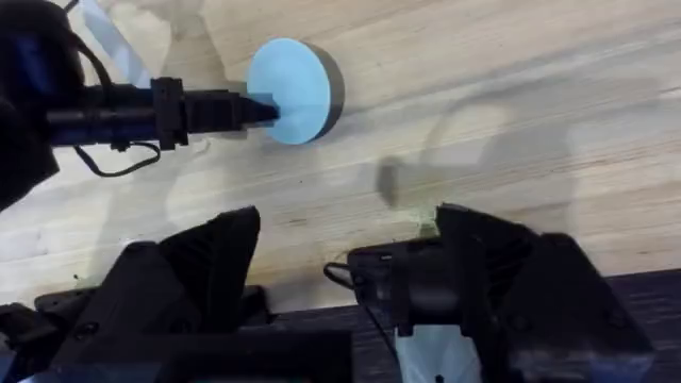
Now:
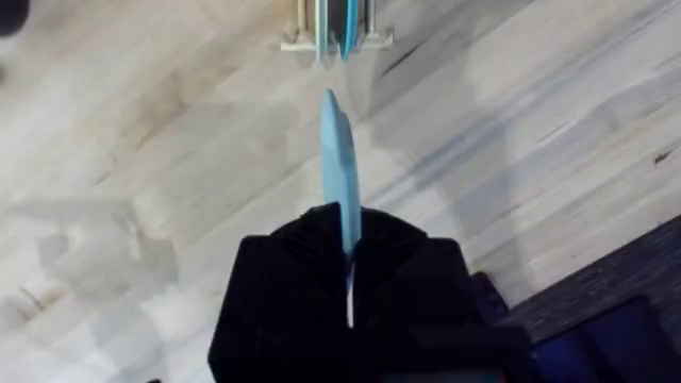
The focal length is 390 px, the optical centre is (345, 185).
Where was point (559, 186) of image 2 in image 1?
[664, 157]
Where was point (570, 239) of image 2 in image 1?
[649, 230]
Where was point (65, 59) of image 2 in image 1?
out of view
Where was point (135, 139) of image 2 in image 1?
out of view
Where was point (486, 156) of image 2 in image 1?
[590, 87]
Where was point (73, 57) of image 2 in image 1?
out of view
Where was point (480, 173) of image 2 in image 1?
[573, 105]
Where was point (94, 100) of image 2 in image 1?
out of view
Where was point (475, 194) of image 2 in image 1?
[556, 127]
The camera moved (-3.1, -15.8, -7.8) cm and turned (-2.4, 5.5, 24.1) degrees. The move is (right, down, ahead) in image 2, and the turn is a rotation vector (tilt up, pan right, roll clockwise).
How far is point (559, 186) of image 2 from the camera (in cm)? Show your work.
Same point in image 1: (664, 157)
Lens distortion: small
With the camera's turn undone = (664, 157) rotated by (2.4, -5.5, -24.1) degrees = (570, 30)
Disparity in y = 30 − 186 = -156 px
Pixels from centre = 30 − 185 = -155 px
Depth = (focal length × move down − pixels from centre × move ahead) / disparity = (390 × (-15.8) − (-155) × (-7.8)) / (-156) = (-6162 − 1209) / (-156) = -7371 / (-156) = 47.2 cm
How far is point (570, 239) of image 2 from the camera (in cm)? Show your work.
Same point in image 1: (649, 230)
Lens distortion: small
With the camera's turn undone = (649, 230) rotated by (2.4, -5.5, -24.1) degrees = (584, 99)
Disparity in y = 99 − 239 = -140 px
Pixels from centre = 99 − 185 = -86 px
Depth = (focal length × move down − pixels from centre × move ahead) / disparity = (390 × (-15.8) − (-86) × (-7.8)) / (-140) = (-6162 − 670.8) / (-140) = -6832.8 / (-140) = 48.8 cm
